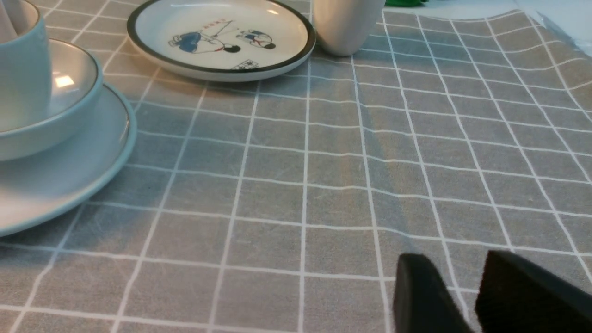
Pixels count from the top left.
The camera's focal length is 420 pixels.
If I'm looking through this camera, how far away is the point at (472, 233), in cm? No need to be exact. 30 cm or so.
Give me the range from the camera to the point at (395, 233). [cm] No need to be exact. The depth is 29 cm.
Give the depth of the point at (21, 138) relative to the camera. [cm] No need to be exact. It's 25 cm away.
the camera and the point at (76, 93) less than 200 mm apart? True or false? false
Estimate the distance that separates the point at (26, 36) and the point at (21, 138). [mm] Approximately 61 mm.
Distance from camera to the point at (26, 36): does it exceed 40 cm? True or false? false
